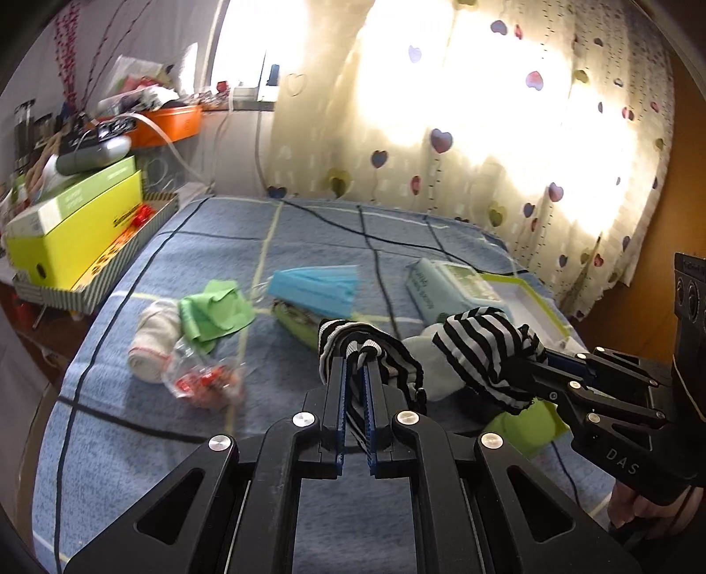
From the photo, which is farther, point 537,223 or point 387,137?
point 537,223

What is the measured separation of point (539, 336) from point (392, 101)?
56.2cm

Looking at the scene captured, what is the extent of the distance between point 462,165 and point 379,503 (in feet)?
2.28

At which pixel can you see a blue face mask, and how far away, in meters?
(316, 287), 0.249 meters

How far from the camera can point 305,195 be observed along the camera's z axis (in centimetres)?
60.3

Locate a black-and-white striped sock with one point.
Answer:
[371, 349]

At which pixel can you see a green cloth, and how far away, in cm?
(216, 309), 25.2 cm

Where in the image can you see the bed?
(133, 433)

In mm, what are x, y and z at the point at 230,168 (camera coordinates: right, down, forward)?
(-313, -335, 602)

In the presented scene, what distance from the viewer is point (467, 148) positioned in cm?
56.3

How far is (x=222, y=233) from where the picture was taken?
39.8cm

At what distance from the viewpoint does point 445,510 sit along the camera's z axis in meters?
0.04

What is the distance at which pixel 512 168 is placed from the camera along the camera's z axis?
23.66 inches

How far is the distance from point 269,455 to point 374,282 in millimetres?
332

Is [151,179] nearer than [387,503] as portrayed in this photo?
No

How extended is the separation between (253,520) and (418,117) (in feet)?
2.32

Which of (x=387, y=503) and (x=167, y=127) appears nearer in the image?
(x=387, y=503)

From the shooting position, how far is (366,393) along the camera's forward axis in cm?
9.2

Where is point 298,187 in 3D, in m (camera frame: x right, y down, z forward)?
(-0.122, -0.252, 0.585)

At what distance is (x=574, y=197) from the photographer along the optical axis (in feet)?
2.00

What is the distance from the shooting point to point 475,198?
64.2 cm
